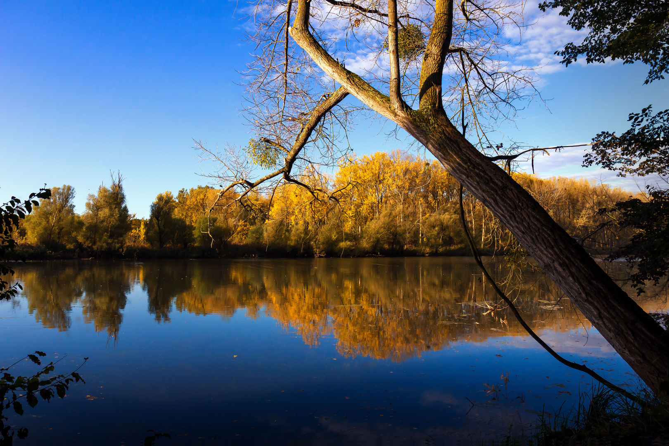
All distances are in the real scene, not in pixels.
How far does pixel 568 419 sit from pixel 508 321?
5627 mm

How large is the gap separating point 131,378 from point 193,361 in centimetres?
98

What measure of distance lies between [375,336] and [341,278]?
33.8ft

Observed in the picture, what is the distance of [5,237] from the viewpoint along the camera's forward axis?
8.21 feet

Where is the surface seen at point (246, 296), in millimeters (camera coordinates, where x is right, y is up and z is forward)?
(-2706, -2273, 12867)

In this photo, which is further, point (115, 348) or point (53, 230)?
point (53, 230)

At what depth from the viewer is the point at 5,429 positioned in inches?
101

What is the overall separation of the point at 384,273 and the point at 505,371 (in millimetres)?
14870

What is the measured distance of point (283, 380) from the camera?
5.51 m

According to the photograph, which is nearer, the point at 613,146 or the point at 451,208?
the point at 613,146

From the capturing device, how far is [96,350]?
6.97 m

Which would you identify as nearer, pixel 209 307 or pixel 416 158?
pixel 416 158

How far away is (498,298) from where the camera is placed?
11.9 m

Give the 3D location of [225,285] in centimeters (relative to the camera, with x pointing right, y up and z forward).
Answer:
(-406, -233, 1557)

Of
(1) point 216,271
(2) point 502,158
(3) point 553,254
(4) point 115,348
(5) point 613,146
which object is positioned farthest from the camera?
(1) point 216,271

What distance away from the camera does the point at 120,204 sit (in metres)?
32.2

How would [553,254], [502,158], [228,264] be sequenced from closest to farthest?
[553,254]
[502,158]
[228,264]

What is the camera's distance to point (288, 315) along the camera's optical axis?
9.86m

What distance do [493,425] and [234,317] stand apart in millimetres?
6843

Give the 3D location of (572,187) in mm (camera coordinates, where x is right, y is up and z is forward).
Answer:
(3889, 584, 6828)

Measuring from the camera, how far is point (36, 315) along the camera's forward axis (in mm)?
9844

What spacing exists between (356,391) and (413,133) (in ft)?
10.4

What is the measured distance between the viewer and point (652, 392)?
3521 millimetres
